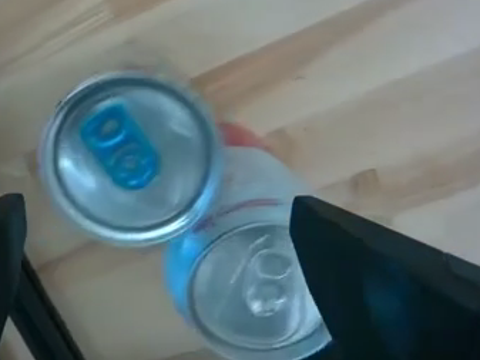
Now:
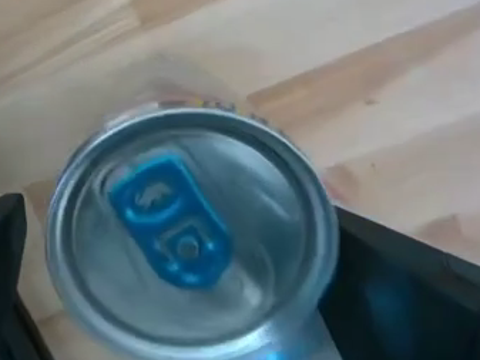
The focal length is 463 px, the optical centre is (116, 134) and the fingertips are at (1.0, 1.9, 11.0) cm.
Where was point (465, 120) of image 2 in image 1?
[377, 89]
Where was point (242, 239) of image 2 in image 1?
[161, 158]
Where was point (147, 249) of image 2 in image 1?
[105, 164]
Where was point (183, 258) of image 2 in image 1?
[127, 169]
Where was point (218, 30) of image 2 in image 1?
[177, 21]
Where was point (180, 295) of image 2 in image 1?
[125, 197]
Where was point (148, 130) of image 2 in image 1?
[103, 88]
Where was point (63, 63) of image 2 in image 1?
[52, 50]
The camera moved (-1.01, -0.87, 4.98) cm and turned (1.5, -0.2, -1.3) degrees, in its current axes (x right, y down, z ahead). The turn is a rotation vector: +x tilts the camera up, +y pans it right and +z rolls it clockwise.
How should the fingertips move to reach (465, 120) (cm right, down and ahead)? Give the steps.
In image 1: (377, 89)
Lens distortion: small
Corrected for the turn = (377, 89) rotated by (-1.5, 0.2, 1.3) degrees = (379, 107)
Shift in x = 379 - 465 = -86 px
Pixels from centre = 379 - 116 = 263 px
Depth = (focal length * move right - pixels from centre * move ahead) / shift = (463 * (-1.01) - 263 * 4.98) / (-86) = (-467.63 - 1309.74) / (-86) = -1777.37 / (-86) = 20.7 cm
Right of the camera: about 15.8 cm
Down from the camera: about -0.6 cm
From the fingertips = (right, down, depth) - fingertips = (15.8, -0.6, 20.7) - (1.0, 1.9, 11.0) = (14.8, -2.5, 9.7) cm
Is that point where the fingertips would close? no
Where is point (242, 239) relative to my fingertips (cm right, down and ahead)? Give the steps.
In image 1: (161, 158)
Lens distortion: small
Corrected for the turn = (161, 158) rotated by (-1.5, 0.2, 1.3) degrees = (162, 171)
Shift in x = 162 - 242 = -80 px
Pixels from centre = 162 - 116 = 46 px
Depth = (focal length * move right - pixels from centre * move ahead) / shift = (463 * (-1.01) - 46 * 4.98) / (-80) = (-467.63 - 229.08) / (-80) = -696.71 / (-80) = 8.7 cm
Right of the camera = (x - centre x) * depth / focal length = (242 - 116) * 8.7 / 463 = 2.4 cm
Down from the camera = (y - centre y) * depth / focal length = (239 - 134) * 8.7 / 463 = 2.0 cm
From the fingertips = (right, down, depth) - fingertips = (2.4, 2.0, 8.7) - (1.0, 1.9, 11.0) = (1.4, 0.1, -2.3) cm
Is that point where the fingertips would close? yes
